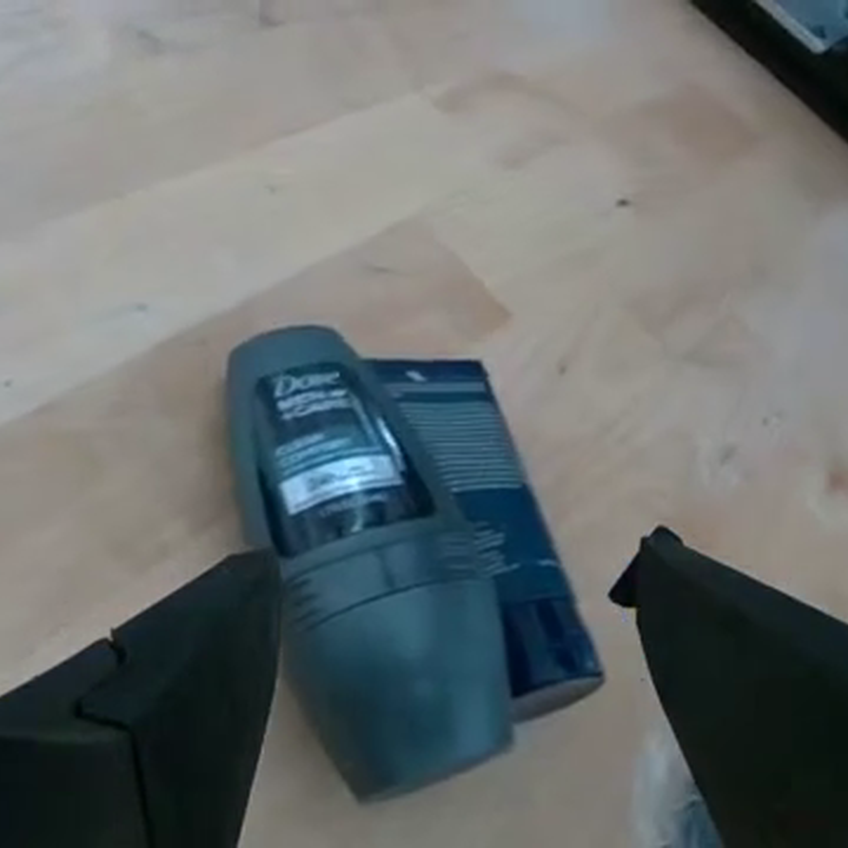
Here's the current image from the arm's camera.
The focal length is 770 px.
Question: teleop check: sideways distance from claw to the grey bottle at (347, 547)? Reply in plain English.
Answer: Estimate: 1.7cm to the left.

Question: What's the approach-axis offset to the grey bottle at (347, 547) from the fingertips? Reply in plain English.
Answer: About 3.1cm, forward only.

